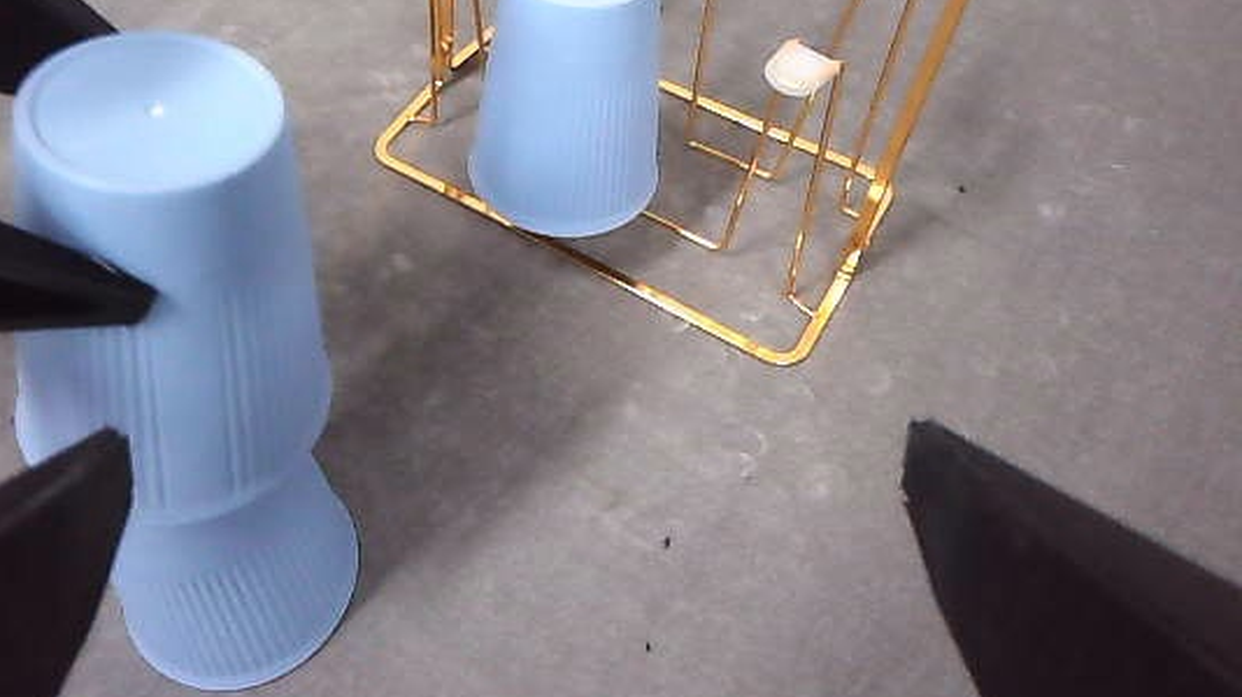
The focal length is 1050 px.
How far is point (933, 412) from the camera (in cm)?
42.9
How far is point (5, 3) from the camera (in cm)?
26.1
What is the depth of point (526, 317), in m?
0.460
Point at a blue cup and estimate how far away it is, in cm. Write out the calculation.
Pixel: (561, 163)
Opposite edges: (484, 76), (656, 79)
Size in the image = √((656 - 484)² + (79 - 76)²) = 172 px
True size ≈ 6.8 cm
Distance = focal length · true size / size in the image = 1050 · 6.8 / 172 = 41.5 cm
